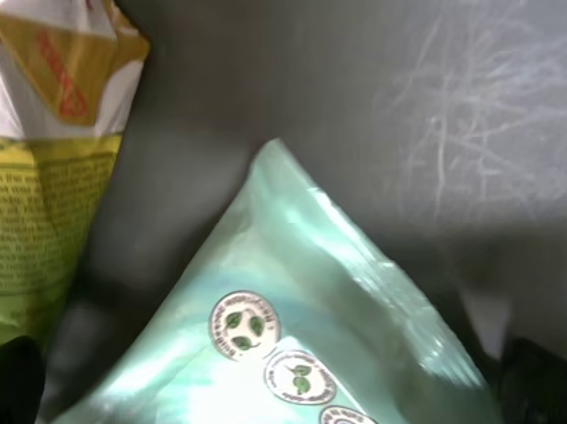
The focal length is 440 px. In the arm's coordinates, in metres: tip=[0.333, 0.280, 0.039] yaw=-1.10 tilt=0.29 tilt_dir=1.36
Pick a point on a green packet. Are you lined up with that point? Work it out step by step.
Green packet: at (296, 353)
Spot straight below the gripper: (261, 357)
Error right in the picture ≈ 0.008 m
Error up in the picture ≈ 0.002 m
Picture right, in the arm's axes = (cos(yaw), sin(yaw)) = (cos(-1.10), sin(-1.10)) = (0.454, -0.891)
Picture up, in the arm's axes = (-sin(yaw), cos(yaw)) = (0.891, 0.454)
Move = error right * picture right + error up * picture up = 0.008 * (0.454, -0.891) + 0.002 * (0.891, 0.454) = (0.005, -0.006) m
Target = tip + move = (0.333, 0.280) + (0.005, -0.006) = (0.338, 0.274) m
Distance to move = sqrt(0.005^2 + (-0.006)^2) = 0.008 m
Lined up (within 0.02 m)? 0.008 < 0.02, so yes
